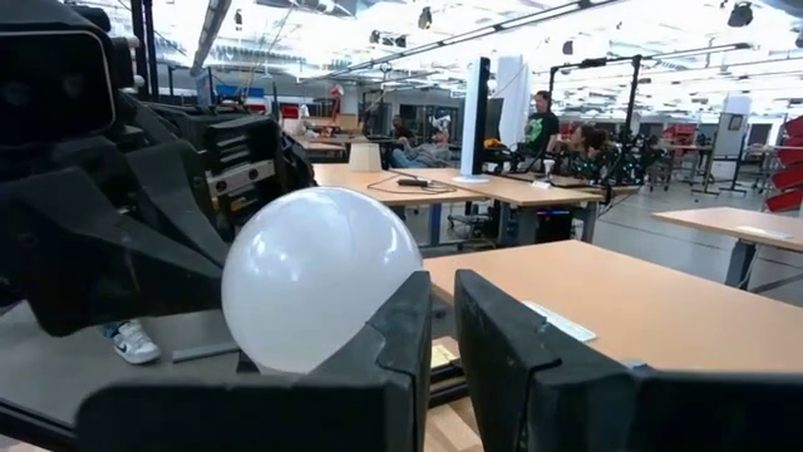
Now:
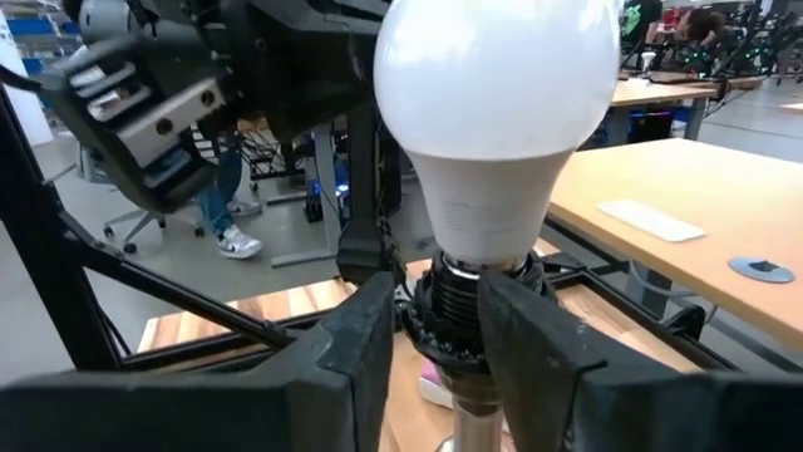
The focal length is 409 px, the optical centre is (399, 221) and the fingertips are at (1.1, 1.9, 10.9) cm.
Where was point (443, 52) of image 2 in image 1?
[282, 271]
